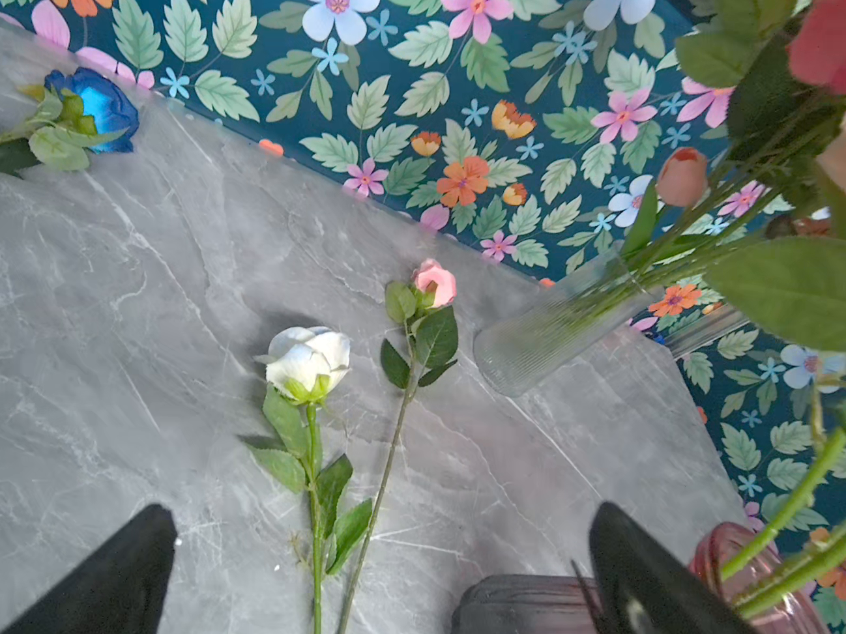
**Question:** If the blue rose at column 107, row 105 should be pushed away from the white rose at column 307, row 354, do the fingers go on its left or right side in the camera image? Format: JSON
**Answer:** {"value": "right"}

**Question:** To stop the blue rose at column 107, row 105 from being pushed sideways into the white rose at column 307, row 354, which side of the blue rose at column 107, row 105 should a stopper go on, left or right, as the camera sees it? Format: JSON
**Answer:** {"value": "right"}

